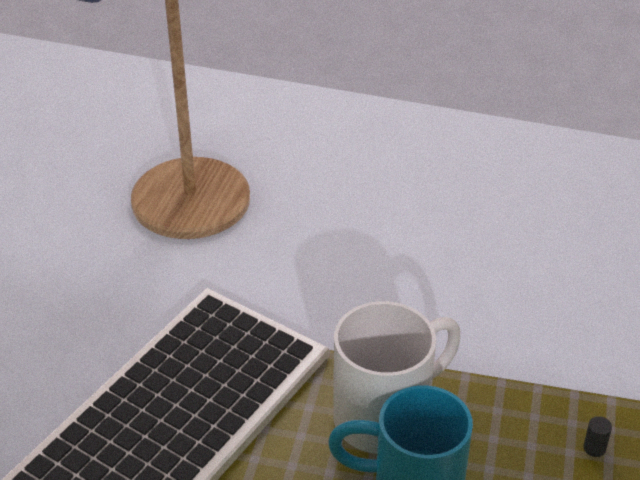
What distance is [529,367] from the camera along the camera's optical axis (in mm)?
969

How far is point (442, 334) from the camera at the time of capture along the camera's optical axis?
0.997 meters

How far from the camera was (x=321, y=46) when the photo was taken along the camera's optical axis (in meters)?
3.055

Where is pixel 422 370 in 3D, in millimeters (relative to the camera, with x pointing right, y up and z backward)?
(76, -96, -852)

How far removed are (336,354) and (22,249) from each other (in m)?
0.370

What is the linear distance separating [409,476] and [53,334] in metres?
0.354

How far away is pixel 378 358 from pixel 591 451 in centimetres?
18.2

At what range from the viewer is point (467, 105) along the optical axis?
285.3cm

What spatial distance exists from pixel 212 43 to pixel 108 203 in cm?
199.9

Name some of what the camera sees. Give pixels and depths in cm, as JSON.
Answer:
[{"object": "keyboard", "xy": [182, 400], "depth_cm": 92.0}, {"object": "mug", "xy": [387, 350], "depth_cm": 92.9}]

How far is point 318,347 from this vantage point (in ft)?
3.171

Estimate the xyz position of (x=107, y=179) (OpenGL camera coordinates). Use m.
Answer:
(-0.213, 0.061, -1.158)

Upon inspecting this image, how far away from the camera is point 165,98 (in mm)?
1264

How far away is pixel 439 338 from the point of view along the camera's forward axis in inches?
39.13

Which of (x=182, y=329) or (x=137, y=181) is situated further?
(x=137, y=181)

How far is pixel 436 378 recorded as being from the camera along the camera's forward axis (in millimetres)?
959

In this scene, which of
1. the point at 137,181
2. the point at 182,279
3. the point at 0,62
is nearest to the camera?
the point at 182,279

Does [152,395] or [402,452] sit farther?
[152,395]
